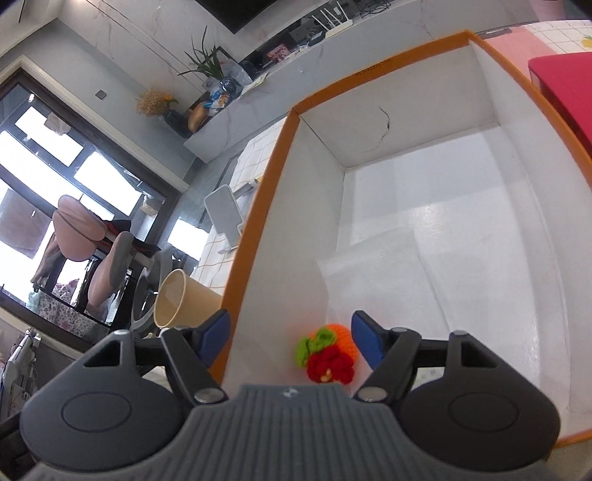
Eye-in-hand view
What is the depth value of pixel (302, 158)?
About 0.292 m

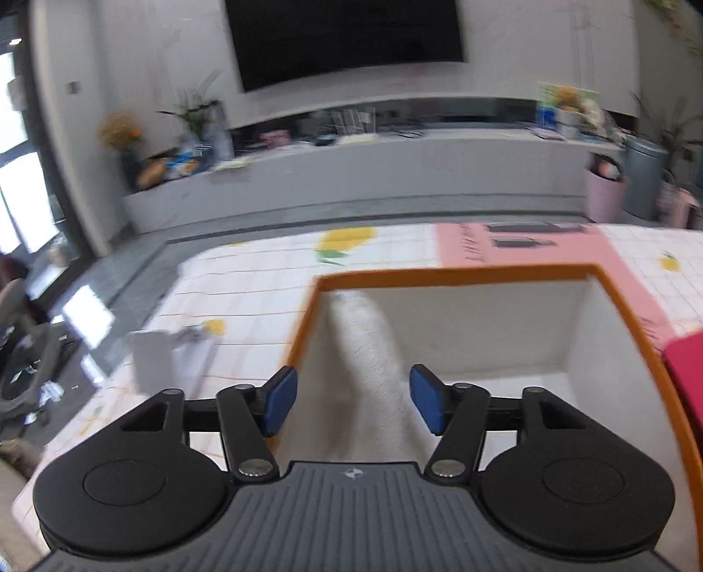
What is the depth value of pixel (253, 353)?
About 0.339 m

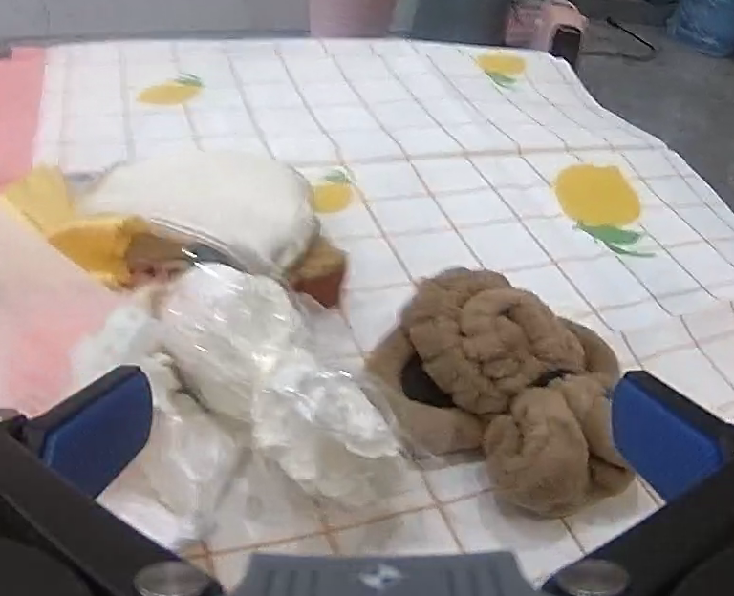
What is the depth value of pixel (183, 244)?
About 0.323 m

